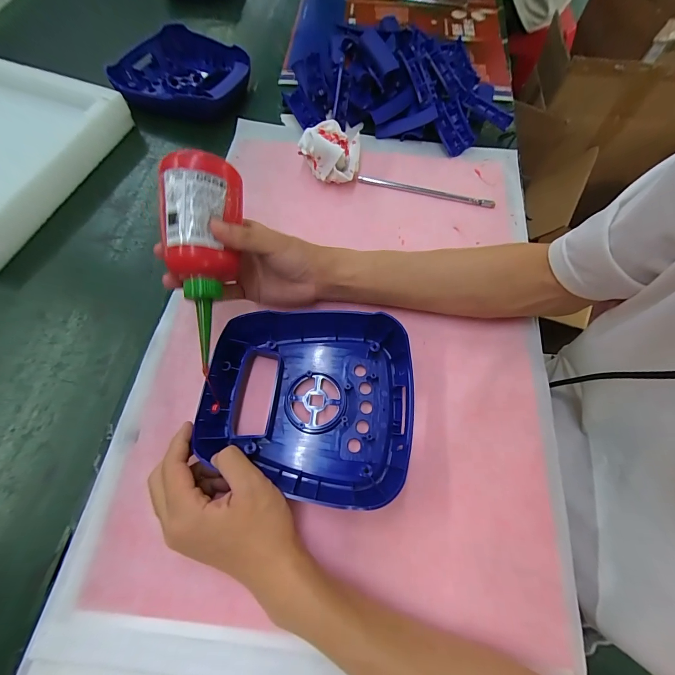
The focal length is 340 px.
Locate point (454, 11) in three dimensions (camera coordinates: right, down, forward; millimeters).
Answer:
(222, -622, 640)

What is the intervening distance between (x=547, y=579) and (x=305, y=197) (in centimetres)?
45.8

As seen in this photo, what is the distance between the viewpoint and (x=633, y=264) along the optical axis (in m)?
0.26

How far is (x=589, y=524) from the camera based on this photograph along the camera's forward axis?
0.32 m

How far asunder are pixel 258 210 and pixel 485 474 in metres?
0.39

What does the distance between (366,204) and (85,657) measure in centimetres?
49.8

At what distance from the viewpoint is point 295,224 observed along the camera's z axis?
43.0 cm

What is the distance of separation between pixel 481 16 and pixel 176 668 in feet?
3.36

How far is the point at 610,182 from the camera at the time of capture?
99.9cm

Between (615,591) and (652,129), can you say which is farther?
(652,129)

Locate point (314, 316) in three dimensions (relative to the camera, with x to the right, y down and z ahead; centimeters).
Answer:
(-2.3, -2.1, 32.6)

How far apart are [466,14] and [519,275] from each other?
0.65m

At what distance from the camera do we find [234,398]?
318 millimetres

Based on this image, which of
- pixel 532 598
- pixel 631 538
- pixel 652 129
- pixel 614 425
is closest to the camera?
pixel 532 598

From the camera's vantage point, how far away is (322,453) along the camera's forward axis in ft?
0.97

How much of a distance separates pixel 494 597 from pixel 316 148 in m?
0.47

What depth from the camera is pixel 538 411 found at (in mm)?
320

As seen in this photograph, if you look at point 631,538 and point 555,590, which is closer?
point 555,590

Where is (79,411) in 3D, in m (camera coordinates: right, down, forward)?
(-0.248, 0.072, 0.324)

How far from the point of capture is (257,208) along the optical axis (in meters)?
0.44

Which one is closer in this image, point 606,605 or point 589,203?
point 606,605

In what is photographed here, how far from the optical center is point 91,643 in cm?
24.3

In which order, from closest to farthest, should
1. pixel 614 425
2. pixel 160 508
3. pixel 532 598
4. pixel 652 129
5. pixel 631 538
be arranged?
pixel 160 508
pixel 532 598
pixel 631 538
pixel 614 425
pixel 652 129
